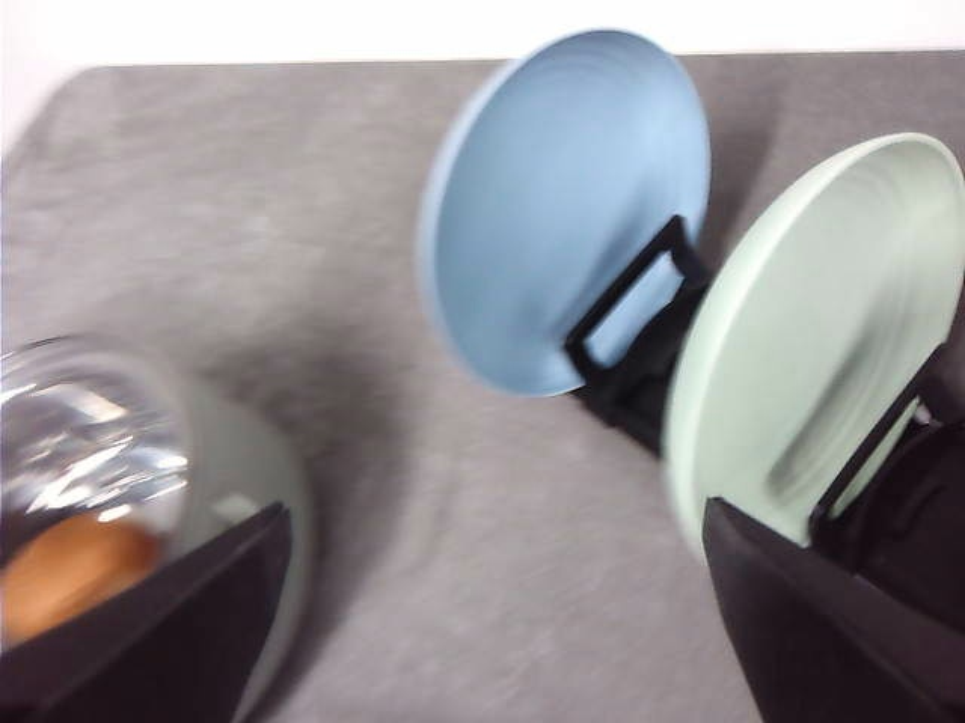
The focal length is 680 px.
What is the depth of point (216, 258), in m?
0.62
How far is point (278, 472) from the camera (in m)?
0.41
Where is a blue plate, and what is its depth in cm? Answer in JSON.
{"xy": [567, 211], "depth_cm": 39.5}
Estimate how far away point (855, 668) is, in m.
0.08
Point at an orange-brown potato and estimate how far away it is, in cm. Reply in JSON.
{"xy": [67, 573], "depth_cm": 38.1}
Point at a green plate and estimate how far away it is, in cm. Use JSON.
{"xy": [814, 347], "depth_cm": 32.5}
